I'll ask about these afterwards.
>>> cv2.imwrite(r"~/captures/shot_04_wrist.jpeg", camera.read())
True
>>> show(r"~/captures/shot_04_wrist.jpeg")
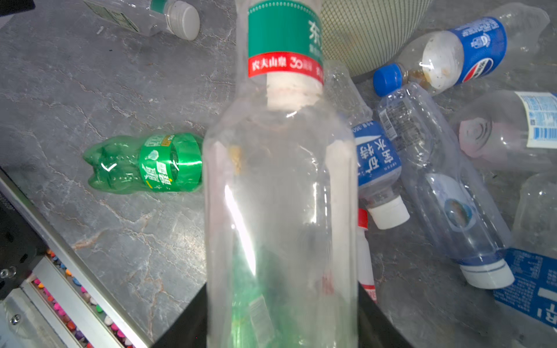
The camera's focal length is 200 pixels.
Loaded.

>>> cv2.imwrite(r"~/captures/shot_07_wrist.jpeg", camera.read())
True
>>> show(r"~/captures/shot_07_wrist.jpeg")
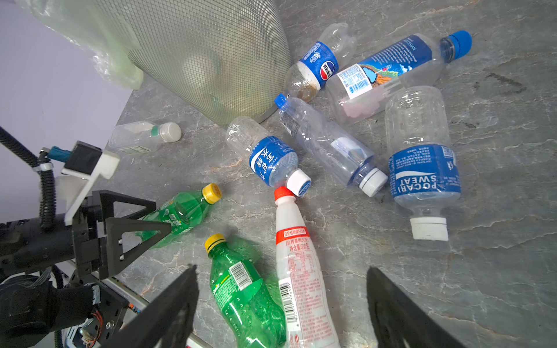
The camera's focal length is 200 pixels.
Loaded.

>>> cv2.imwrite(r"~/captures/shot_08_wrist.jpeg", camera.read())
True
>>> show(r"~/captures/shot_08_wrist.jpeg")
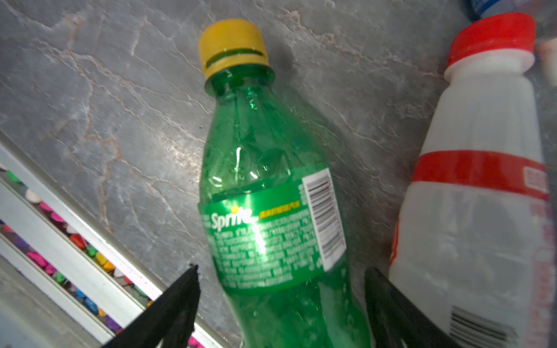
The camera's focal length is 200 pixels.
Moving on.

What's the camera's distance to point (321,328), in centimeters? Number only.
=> 7
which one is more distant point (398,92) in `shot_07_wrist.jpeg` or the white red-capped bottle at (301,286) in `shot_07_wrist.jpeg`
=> point (398,92) in `shot_07_wrist.jpeg`
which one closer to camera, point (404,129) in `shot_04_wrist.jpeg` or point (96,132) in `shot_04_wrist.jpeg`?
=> point (404,129) in `shot_04_wrist.jpeg`
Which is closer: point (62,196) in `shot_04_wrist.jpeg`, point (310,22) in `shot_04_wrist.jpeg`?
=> point (310,22) in `shot_04_wrist.jpeg`
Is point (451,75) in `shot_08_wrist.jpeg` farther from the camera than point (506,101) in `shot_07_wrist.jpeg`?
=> no
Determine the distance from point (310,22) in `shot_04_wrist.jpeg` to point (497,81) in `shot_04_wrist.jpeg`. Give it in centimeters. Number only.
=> 30
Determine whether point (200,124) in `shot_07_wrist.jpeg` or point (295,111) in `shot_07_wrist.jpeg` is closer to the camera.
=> point (295,111) in `shot_07_wrist.jpeg`
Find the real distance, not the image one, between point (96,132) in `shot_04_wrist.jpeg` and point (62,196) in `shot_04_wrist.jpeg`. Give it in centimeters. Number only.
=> 9
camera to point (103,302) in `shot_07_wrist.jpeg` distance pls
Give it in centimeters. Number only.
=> 38
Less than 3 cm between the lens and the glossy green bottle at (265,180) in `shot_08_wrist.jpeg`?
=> no
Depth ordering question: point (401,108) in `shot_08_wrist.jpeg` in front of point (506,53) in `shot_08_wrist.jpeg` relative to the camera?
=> no
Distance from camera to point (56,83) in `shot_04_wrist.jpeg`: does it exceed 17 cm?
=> yes
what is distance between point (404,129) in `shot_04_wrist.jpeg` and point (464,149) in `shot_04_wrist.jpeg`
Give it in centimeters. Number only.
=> 7
